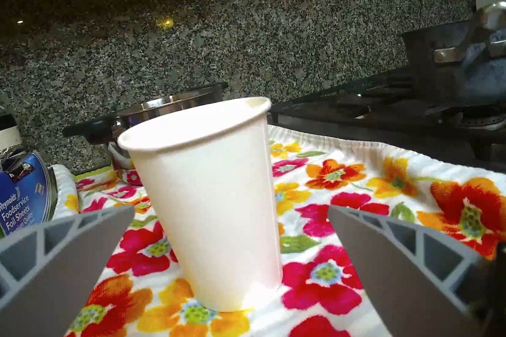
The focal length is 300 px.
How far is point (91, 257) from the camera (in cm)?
8.9
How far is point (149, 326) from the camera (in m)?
0.160
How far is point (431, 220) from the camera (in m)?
0.190
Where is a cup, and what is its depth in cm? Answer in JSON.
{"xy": [201, 160], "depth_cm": 12.9}
